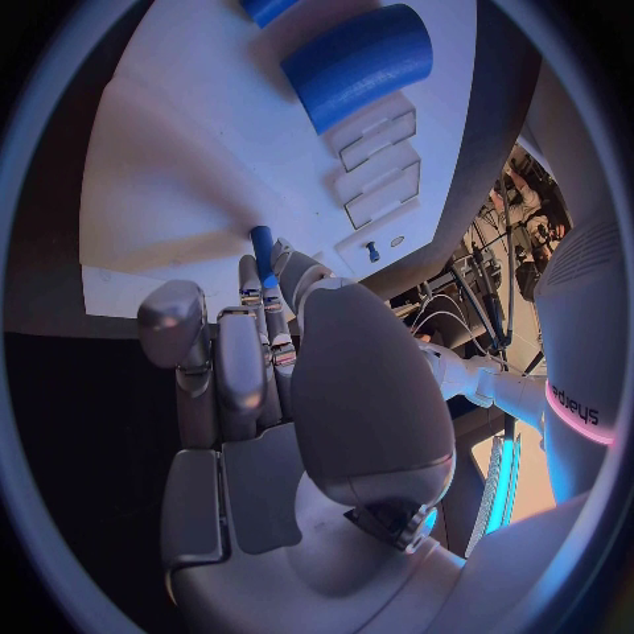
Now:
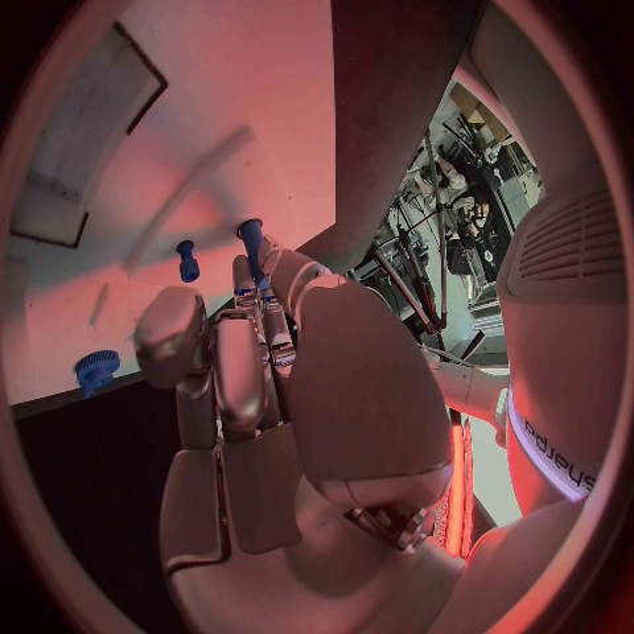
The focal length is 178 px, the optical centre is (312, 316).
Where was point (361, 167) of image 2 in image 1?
[454, 210]
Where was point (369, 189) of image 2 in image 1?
[456, 221]
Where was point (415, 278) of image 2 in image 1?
[485, 294]
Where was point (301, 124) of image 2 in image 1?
[435, 195]
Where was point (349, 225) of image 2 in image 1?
[439, 243]
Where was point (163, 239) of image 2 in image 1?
[366, 237]
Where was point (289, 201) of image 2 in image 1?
[417, 228]
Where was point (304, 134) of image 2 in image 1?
[434, 199]
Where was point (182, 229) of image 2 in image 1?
[376, 234]
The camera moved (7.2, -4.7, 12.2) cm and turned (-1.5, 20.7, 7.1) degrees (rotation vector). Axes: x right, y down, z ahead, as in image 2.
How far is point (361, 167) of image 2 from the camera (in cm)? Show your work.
In image 1: (454, 210)
Lens distortion: too large to triangulate
Depth: about 14.9 cm
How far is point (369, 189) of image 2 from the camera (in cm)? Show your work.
In image 1: (456, 221)
Lens distortion: too large to triangulate
Depth: about 19.7 cm
